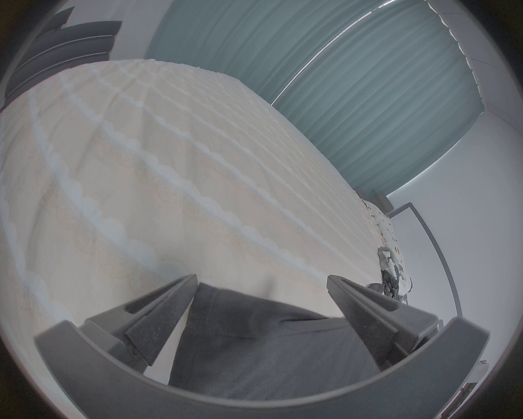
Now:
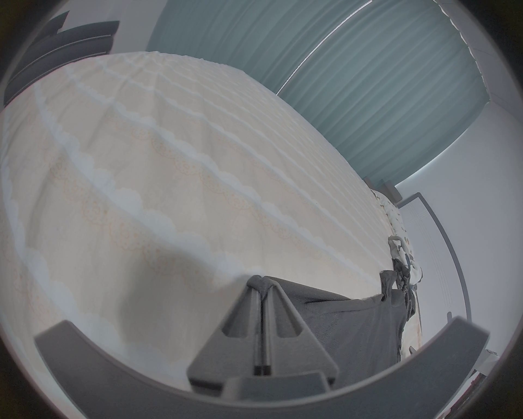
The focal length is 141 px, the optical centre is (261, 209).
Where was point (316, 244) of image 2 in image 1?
[296, 265]
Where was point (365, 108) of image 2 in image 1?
[358, 120]
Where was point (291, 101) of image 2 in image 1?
[286, 110]
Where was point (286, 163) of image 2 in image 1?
[272, 182]
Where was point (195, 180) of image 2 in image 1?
[176, 208]
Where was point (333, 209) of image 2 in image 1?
[318, 226]
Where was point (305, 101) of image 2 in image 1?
[300, 110]
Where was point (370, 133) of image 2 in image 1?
[362, 144]
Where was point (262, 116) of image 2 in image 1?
[252, 131]
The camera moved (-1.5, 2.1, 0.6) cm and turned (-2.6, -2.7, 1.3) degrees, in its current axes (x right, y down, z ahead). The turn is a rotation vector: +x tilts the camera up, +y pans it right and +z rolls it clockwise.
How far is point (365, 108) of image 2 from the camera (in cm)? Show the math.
In image 1: (358, 120)
Lens distortion: too large to triangulate
Depth: about 93.4 cm
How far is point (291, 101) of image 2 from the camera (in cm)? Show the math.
In image 1: (286, 110)
Lens distortion: too large to triangulate
Depth: about 105.6 cm
